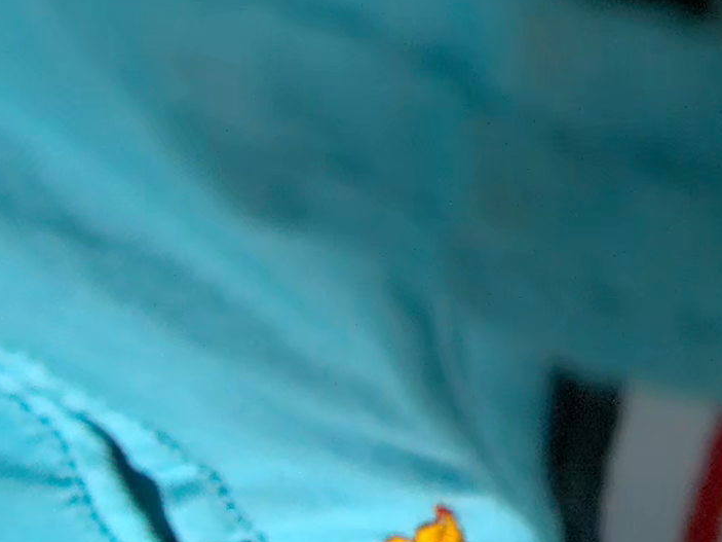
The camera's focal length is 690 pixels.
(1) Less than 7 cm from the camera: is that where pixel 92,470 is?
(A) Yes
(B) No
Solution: B
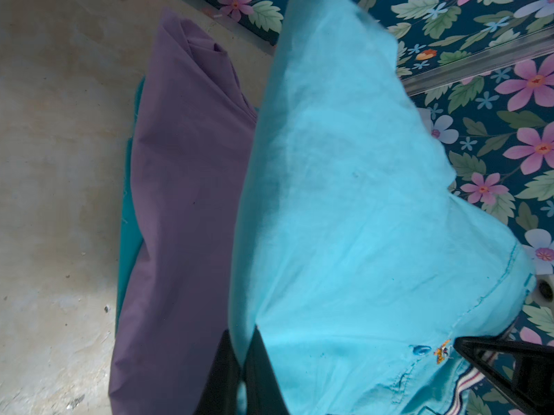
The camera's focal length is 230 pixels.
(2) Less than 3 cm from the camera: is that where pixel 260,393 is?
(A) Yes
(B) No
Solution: B
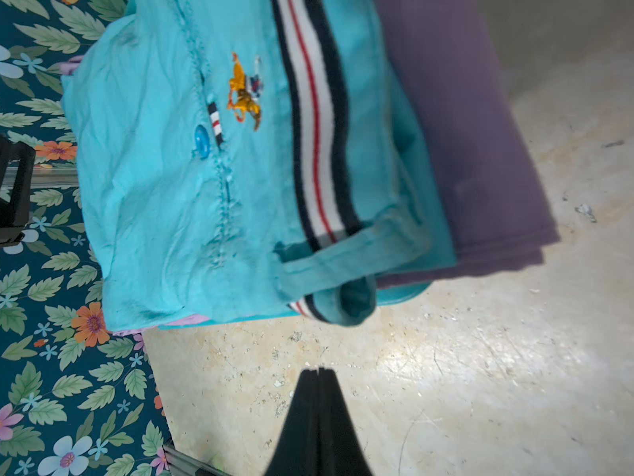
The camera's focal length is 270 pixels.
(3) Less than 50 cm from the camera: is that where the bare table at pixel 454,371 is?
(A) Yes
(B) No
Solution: A
